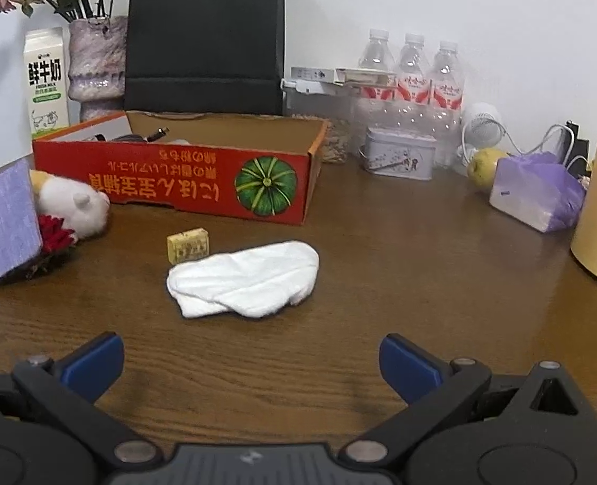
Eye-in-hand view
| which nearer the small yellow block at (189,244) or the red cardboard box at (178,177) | small yellow block |
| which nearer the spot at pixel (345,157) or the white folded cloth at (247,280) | white folded cloth at (247,280) |
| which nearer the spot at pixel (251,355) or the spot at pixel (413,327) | spot at pixel (251,355) |
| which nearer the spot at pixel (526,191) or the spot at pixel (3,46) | spot at pixel (526,191) |
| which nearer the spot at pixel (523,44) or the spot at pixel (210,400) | spot at pixel (210,400) |
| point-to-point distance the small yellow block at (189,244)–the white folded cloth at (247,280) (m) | 0.062 |
